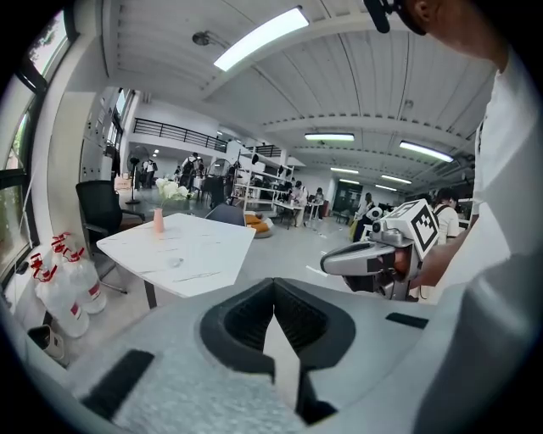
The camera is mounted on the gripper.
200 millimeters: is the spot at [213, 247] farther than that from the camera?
Yep.
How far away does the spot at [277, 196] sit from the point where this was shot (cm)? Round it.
437
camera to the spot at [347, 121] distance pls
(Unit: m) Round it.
2.08
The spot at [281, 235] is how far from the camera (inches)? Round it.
124
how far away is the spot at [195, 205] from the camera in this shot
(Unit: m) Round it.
3.32
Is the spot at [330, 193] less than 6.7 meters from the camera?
Yep.
